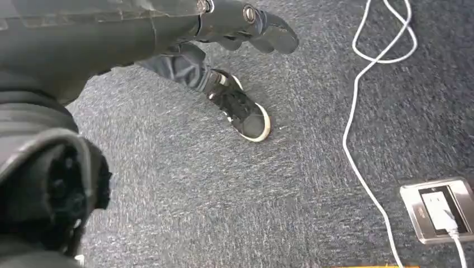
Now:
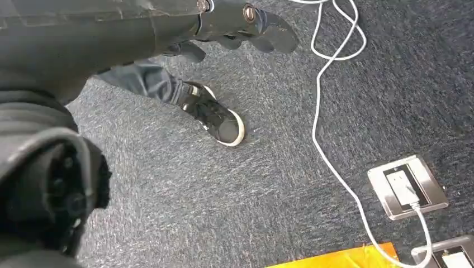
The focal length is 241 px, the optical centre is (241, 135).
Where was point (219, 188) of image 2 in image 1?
[237, 184]
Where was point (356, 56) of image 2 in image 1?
[403, 60]
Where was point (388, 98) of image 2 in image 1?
[435, 111]
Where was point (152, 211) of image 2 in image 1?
[166, 197]
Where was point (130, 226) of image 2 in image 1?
[143, 209]
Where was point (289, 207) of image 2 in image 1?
[309, 213]
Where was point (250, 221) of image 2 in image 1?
[265, 221]
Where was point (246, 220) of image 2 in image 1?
[261, 219]
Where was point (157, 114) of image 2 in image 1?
[180, 99]
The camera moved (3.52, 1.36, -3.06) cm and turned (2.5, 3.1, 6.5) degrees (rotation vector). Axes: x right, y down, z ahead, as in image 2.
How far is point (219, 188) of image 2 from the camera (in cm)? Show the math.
Same point in image 1: (237, 184)
Lens distortion: small
With the camera's turn undone = (237, 184) rotated by (-2.5, -3.1, -6.5) degrees = (230, 196)
Shift in x = 230 - 219 = 11 px
Pixels from centre = 230 - 241 = -11 px
Depth = (focal length × move right - pixels from centre × move ahead) / shift = (241 × 3.52 - (-11) × (-3.06)) / 11 = (848.32 - 33.66) / 11 = 814.66 / 11 = 74.1 cm
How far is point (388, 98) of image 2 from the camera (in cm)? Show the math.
Same point in image 1: (435, 111)
Lens distortion: small
With the camera's turn undone = (435, 111) rotated by (-2.5, -3.1, -6.5) degrees = (410, 102)
Shift in x = 410 - 388 = 22 px
Pixels from centre = 410 - 241 = 169 px
Depth = (focal length × move right - pixels from centre × move ahead) / shift = (241 × 3.52 - 169 × (-3.06)) / 22 = (848.32 - (-517.14)) / 22 = 1365.46 / 22 = 62.1 cm
